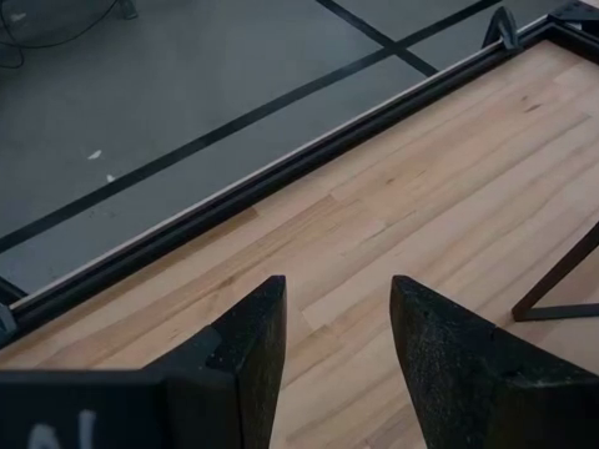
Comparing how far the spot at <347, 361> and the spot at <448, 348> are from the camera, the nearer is the spot at <448, 348>.
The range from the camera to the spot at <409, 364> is 9 cm.
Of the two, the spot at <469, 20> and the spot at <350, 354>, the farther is the spot at <469, 20>.
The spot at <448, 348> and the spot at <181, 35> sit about 262 cm from each other.
